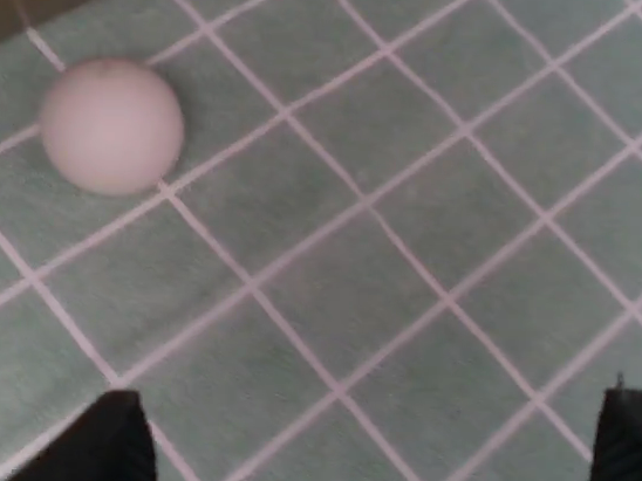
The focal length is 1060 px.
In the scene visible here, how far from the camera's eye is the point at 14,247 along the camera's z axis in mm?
305

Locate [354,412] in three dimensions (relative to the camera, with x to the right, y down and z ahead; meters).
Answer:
(0.010, 0.049, 0.305)

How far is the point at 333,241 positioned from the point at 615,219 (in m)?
0.099

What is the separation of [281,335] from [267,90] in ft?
0.278

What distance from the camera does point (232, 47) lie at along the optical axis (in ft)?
1.147

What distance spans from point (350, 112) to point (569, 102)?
8.2 cm

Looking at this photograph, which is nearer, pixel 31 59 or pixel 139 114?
pixel 139 114

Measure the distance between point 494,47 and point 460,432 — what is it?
0.142 m

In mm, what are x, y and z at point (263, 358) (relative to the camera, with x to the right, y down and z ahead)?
(-17, 34, 306)

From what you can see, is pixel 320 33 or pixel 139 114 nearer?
pixel 139 114

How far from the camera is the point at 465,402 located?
314 millimetres

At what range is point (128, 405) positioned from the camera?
0.112m

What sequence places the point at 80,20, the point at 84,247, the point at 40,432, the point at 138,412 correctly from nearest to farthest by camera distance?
the point at 138,412, the point at 40,432, the point at 84,247, the point at 80,20

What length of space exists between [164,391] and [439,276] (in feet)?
0.303

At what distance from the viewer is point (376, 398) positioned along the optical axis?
0.308 meters

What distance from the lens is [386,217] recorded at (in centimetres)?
33.4

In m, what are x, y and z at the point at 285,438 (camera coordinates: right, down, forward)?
(-0.010, 0.055, 0.297)

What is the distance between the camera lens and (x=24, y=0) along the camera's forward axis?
0.307m

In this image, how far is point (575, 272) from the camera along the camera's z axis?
1.118 feet

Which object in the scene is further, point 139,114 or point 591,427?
point 591,427

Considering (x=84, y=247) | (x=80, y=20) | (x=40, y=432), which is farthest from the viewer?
(x=80, y=20)

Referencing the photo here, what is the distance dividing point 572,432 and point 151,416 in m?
0.124

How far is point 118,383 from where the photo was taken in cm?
29.4
